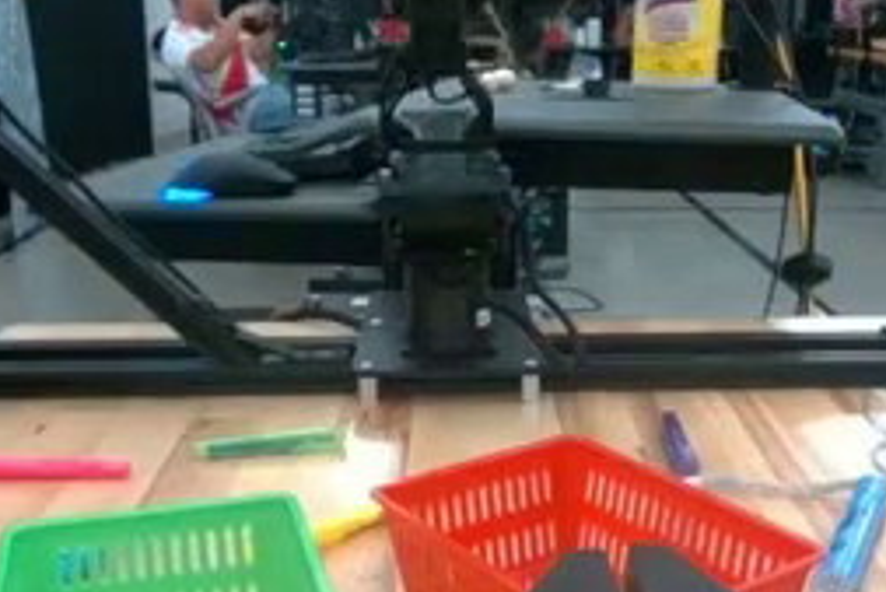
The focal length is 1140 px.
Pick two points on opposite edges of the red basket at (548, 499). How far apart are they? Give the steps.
True size ≈ 14.5 cm
Edge pixels: (400, 560), (762, 520)
Size in pixels = √((762 − 400)² + (560 − 520)²) = 364 px
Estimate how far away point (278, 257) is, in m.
1.100
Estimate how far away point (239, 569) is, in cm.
46.2
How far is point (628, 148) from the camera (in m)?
1.034
